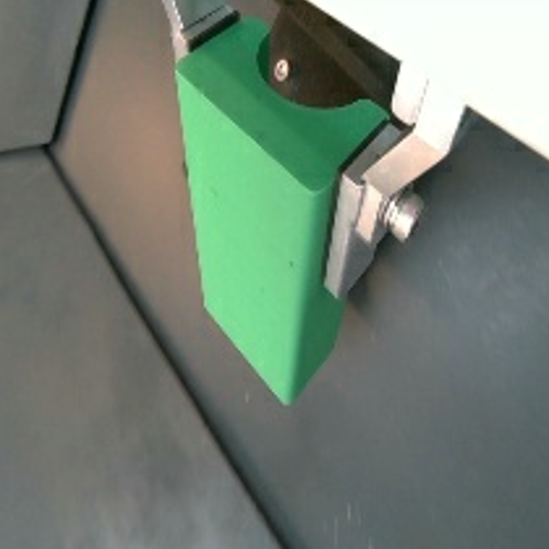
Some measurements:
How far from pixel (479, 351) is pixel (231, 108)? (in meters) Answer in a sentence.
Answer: That's roughly 0.18 m.
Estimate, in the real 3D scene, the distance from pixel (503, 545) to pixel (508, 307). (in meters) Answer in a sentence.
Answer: The distance is about 0.10 m.
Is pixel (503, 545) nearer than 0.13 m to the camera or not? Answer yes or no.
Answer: no
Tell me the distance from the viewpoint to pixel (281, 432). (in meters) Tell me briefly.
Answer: Approximately 0.29 m.
